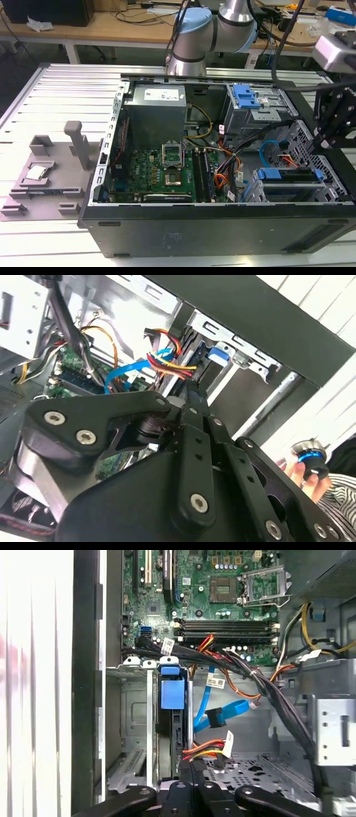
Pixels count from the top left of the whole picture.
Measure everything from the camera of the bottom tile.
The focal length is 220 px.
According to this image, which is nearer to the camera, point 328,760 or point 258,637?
point 328,760

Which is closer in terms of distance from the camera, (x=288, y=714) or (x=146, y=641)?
(x=288, y=714)

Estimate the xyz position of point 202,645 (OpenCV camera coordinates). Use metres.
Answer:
(0.033, -0.051, 0.281)

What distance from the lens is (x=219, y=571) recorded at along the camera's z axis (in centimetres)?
34.9

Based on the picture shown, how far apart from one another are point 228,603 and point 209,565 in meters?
0.067

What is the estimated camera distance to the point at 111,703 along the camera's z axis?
287mm

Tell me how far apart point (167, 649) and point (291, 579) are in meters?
0.217

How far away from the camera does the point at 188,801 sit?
0.097 m

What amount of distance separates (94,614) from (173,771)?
6.19 inches

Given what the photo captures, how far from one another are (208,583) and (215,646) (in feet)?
0.332

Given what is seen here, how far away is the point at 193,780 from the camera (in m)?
0.132

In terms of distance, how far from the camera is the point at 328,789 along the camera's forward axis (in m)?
0.199

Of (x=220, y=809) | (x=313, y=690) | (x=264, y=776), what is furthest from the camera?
(x=264, y=776)

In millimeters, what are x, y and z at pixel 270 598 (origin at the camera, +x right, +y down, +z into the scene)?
(141, -132, 329)

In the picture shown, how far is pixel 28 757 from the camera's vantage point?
1.178 ft

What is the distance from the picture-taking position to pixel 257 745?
0.360m

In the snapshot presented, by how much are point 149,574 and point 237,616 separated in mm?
151

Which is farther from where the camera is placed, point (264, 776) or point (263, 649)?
point (263, 649)

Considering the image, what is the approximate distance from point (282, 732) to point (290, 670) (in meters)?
0.085

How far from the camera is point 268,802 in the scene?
101 millimetres

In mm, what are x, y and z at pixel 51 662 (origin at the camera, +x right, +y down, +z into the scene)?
(-207, -39, 362)

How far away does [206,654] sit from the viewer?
30.1 centimetres

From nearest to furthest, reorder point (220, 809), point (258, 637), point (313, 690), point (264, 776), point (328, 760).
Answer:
point (220, 809)
point (328, 760)
point (313, 690)
point (264, 776)
point (258, 637)
